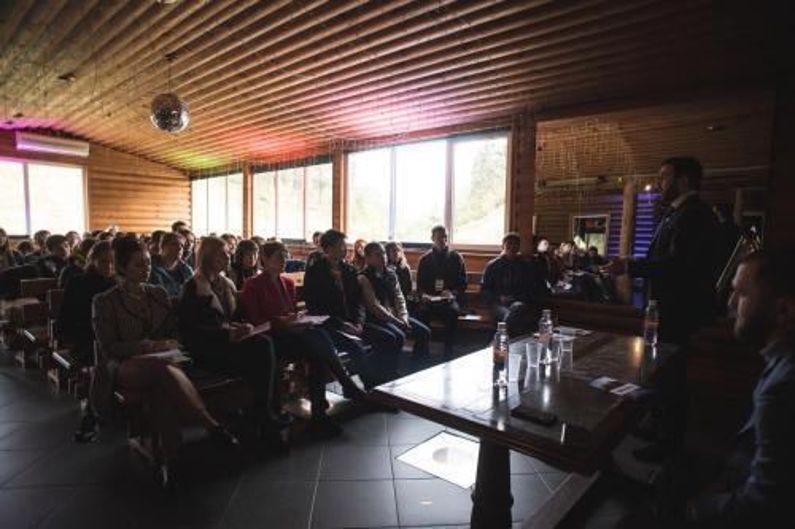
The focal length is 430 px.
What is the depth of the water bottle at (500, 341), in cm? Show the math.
Endpoints: (501, 321), (501, 366)
Real span ~ 20.4 cm
Span in pixels = 366 - 321 = 45 px
Distance = focal length * real span / span in pixels = 430 * 20.4 / 45 = 194.9 cm
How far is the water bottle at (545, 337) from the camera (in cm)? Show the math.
Endpoints: (545, 309), (545, 365)
Real span ~ 30.8 cm
Span in pixels = 365 - 309 = 56 px
Distance = focal length * real span / span in pixels = 430 * 30.8 / 56 = 236.5 cm
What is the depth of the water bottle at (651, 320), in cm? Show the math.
Endpoints: (652, 299), (650, 345)
Real span ~ 27.2 cm
Span in pixels = sqrt((652 - 650)**2 + (345 - 299)**2) = 46 px
Distance = focal length * real span / span in pixels = 430 * 27.2 / 46 = 254.3 cm
